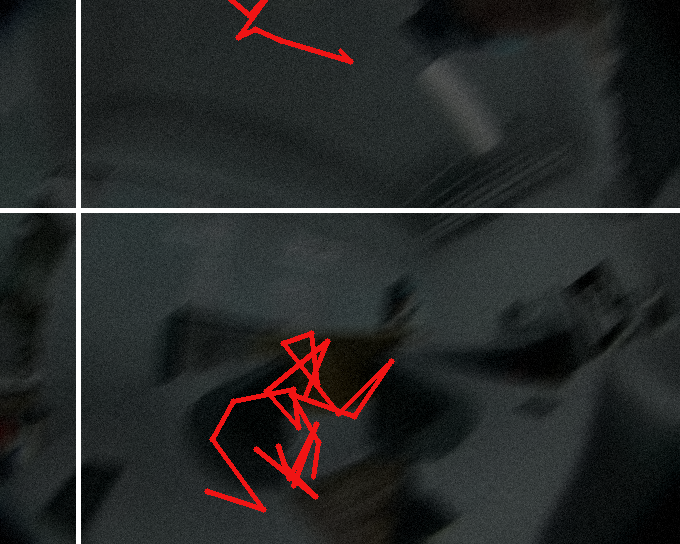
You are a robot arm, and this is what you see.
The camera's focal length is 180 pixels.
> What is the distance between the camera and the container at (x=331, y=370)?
about 9 centimeters
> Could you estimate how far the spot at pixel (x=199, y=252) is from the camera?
about 112 centimeters
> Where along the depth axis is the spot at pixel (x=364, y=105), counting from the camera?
about 164 centimeters
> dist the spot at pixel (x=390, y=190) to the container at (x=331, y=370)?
about 329 centimeters
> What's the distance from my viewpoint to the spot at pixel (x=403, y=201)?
about 310 centimeters
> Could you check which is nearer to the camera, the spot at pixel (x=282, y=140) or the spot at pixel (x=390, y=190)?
the spot at pixel (x=282, y=140)
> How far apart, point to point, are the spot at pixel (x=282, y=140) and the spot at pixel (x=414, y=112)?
about 178 centimeters
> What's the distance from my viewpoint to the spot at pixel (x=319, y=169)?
about 227 centimeters
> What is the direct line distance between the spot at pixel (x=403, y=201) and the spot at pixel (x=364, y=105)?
about 183 centimeters
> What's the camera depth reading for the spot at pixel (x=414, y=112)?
about 169 centimeters
